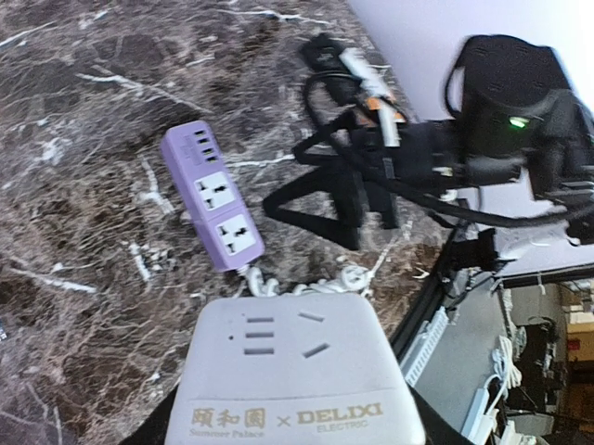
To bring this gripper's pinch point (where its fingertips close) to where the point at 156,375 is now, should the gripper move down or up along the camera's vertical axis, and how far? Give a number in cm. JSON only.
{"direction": "down", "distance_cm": 9.5}

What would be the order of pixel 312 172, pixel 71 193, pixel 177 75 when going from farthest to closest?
pixel 177 75, pixel 71 193, pixel 312 172

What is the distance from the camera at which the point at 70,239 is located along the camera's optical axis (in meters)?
0.25

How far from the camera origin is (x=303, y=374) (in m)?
0.07

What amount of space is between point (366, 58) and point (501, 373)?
3.092 ft

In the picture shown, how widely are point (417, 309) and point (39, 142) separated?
0.62 metres

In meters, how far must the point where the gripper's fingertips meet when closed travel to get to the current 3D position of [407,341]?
0.49

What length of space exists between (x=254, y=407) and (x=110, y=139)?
1.020 feet

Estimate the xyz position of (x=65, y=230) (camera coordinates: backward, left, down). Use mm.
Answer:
(-245, 207, 6)

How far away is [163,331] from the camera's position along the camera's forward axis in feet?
0.94

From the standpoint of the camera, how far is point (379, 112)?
0.694 feet

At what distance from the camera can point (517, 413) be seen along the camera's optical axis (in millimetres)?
2267

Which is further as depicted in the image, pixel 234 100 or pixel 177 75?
pixel 234 100

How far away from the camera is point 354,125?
284 mm

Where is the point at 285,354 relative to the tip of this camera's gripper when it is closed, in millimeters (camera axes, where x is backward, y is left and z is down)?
(17, 3, -21)

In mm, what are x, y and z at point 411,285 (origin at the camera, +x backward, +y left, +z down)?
(-545, -223, 112)

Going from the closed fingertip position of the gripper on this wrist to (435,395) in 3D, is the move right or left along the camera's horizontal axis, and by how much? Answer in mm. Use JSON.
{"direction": "right", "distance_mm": 38}

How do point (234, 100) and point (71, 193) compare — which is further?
point (234, 100)

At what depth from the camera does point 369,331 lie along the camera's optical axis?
83mm

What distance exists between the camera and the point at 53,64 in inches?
9.84

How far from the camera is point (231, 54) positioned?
0.40 meters

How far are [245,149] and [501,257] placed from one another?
51.3 cm

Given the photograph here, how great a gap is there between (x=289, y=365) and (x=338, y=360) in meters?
0.01

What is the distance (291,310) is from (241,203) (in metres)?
0.25

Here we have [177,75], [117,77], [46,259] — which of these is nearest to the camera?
[46,259]

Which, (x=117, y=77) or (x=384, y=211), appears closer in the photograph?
(x=384, y=211)

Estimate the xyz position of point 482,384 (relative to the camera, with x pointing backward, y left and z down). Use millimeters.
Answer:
(-697, -537, 447)
